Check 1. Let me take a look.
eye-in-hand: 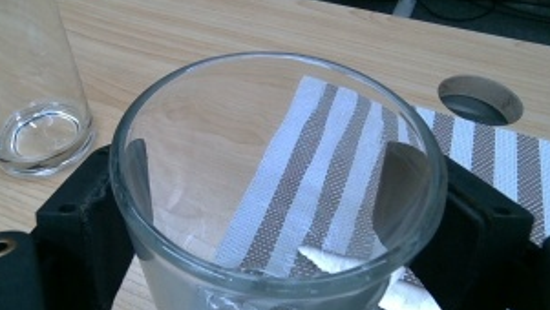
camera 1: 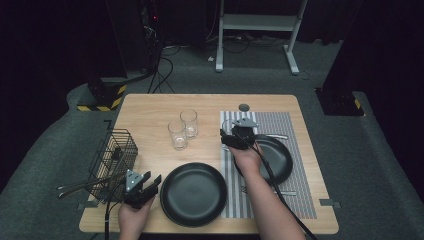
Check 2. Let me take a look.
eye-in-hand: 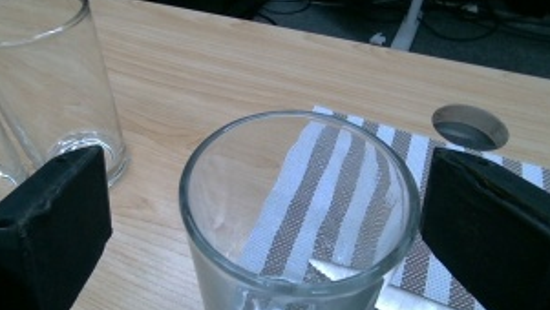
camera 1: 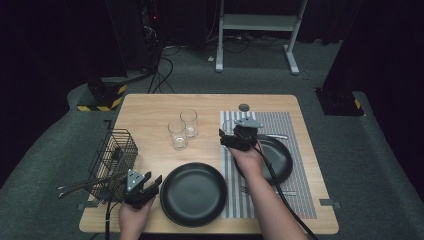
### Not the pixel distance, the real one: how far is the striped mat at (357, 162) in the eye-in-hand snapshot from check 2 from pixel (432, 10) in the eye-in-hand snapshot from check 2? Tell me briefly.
Approximately 1916 millimeters.

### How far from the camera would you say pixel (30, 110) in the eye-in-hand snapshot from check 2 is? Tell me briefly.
Estimated at 183 millimeters.

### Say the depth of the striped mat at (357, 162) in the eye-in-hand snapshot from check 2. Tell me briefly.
The striped mat at (357, 162) in the eye-in-hand snapshot from check 2 sits about 126 millimeters away.

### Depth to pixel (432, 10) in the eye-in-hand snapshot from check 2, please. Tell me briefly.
It's about 1810 millimeters away.

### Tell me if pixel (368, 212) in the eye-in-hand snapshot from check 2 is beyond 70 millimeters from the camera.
yes

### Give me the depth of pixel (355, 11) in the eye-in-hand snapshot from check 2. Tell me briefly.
I'd estimate 1772 millimeters.

